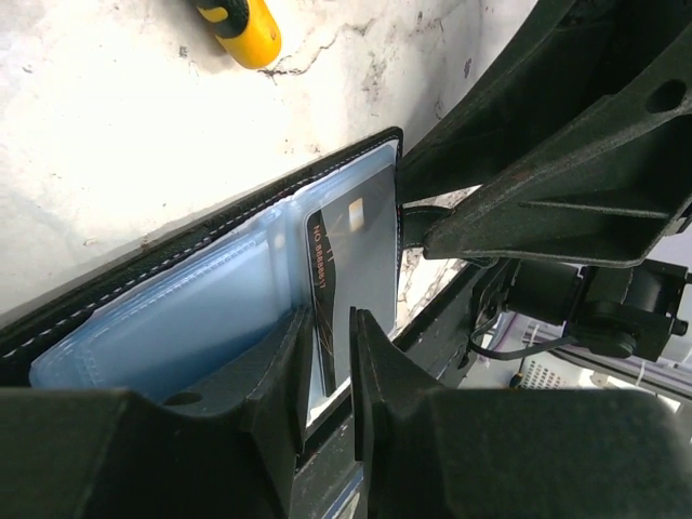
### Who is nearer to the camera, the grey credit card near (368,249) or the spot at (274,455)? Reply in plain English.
The spot at (274,455), by the look of it.

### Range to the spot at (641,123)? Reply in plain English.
About 11.5 centimetres.

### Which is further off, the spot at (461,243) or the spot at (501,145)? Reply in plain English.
My answer is the spot at (501,145).

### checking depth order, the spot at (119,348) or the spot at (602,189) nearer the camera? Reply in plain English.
The spot at (119,348) is closer to the camera.

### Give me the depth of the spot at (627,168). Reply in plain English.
Maybe 14.0 centimetres.

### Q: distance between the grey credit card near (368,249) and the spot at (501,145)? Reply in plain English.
Approximately 6.9 centimetres.

